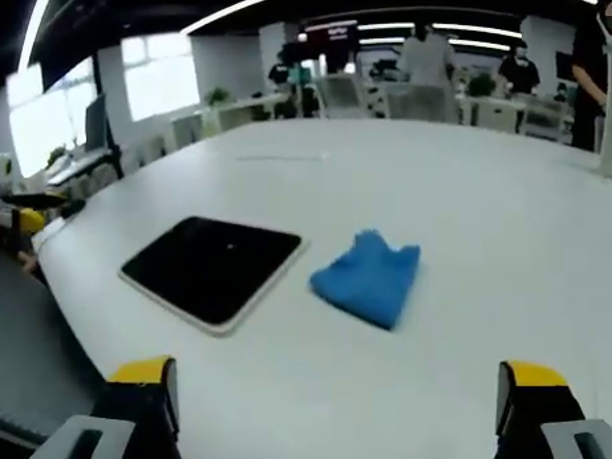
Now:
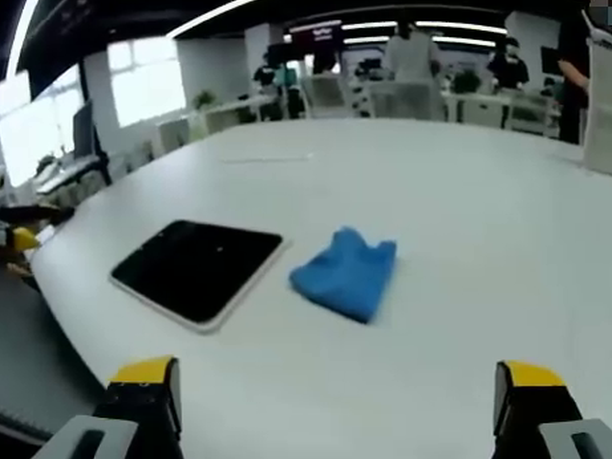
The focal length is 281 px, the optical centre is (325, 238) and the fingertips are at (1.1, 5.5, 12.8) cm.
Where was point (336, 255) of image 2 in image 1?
[358, 258]
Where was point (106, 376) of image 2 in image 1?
[109, 375]
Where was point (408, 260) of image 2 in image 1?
[430, 265]
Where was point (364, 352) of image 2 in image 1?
[381, 357]
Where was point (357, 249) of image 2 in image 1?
[380, 253]
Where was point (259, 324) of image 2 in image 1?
[277, 327]
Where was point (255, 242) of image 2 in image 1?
[272, 241]
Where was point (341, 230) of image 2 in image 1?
[363, 232]
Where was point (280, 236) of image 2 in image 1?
[299, 237]
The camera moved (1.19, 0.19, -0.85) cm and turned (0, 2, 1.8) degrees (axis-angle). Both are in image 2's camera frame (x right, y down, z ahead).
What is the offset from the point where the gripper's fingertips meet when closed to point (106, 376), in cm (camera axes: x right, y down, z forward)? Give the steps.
Match in image 1: (109, 375)
Lens distortion: too large to triangulate
Depth ≈ 18.3 cm
Right of the camera ≈ -21.0 cm
Down from the camera ≈ 13.2 cm
Offset = (right, down, depth) − fingertips = (-21.0, 13.2, 18.3) − (1.1, 5.5, 12.8) = (-22.1, 7.7, 5.5) cm
Is that point where the fingertips would close? no
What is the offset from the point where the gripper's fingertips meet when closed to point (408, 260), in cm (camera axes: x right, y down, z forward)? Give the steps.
Match in image 1: (430, 265)
Lens distortion: too large to triangulate
Depth ≈ 29.7 cm
Right of the camera ≈ 9.0 cm
Down from the camera ≈ 2.4 cm
Offset = (right, down, depth) − fingertips = (9.0, 2.4, 29.7) − (1.1, 5.5, 12.8) = (7.9, -3.1, 16.9) cm
Is that point where the fingertips would close? no
